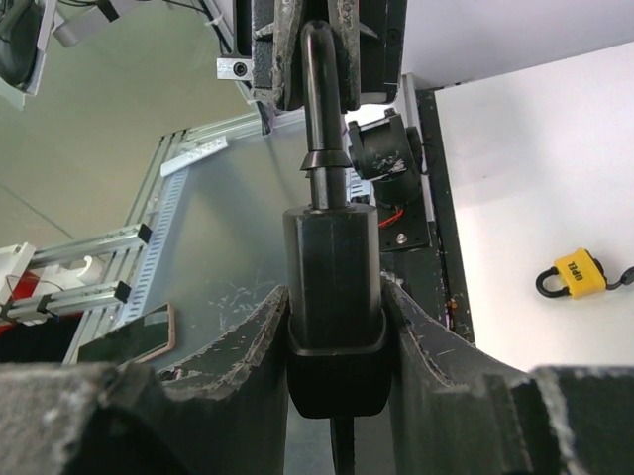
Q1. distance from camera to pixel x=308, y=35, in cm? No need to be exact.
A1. 11

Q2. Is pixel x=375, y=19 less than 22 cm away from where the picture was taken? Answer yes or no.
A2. yes

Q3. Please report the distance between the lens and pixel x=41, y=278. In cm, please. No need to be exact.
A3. 83

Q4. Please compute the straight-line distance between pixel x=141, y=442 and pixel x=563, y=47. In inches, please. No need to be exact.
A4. 36

